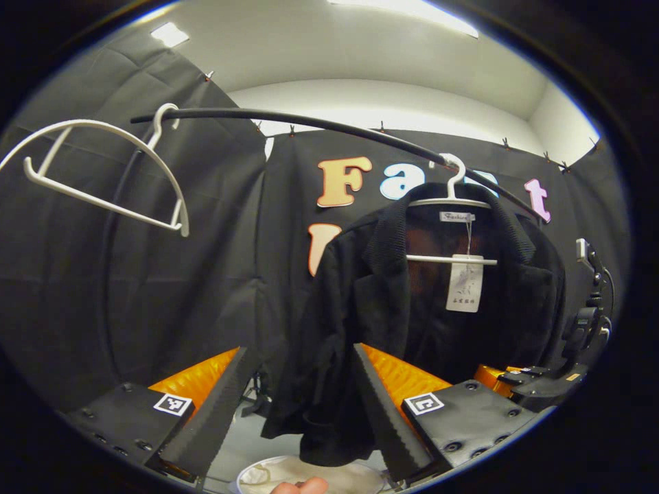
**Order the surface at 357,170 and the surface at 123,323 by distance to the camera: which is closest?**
surface at 123,323

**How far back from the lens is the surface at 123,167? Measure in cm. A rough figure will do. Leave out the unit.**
37

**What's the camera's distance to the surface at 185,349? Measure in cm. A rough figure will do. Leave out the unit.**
65

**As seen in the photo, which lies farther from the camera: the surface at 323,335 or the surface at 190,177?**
surface at 190,177

